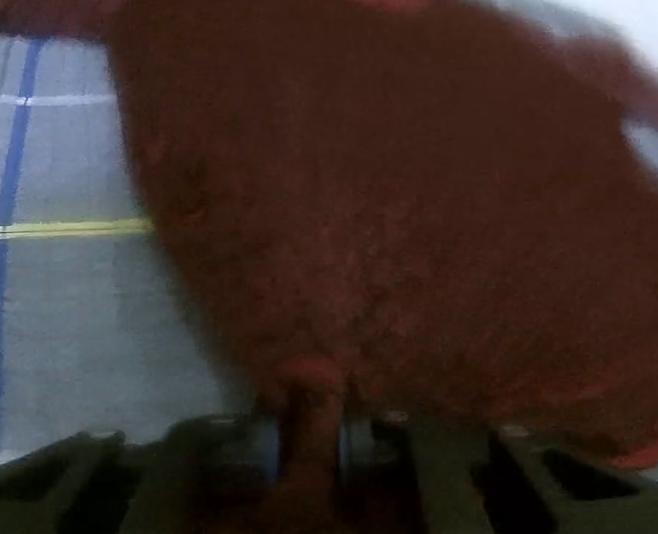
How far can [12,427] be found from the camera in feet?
0.47

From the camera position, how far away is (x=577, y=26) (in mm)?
617

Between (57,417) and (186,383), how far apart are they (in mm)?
44

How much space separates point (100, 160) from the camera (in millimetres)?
231

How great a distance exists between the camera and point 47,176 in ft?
0.71

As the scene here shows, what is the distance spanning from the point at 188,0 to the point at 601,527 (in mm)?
366

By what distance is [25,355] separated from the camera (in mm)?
162

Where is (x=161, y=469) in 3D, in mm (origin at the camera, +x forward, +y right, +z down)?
(76, -25, 31)

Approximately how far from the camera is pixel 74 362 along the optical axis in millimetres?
166

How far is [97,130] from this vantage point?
243 mm

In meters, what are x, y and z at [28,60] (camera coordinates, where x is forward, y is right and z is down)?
(0.268, -0.174, -0.121)

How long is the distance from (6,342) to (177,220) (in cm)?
8.2

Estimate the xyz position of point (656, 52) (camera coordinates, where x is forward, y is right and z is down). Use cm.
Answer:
(84.3, 62.3, -40.0)

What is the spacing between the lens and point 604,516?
2.51 inches

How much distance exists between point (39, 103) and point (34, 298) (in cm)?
12.8

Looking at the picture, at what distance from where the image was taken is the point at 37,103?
0.25 meters

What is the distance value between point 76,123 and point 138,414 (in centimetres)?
15.8
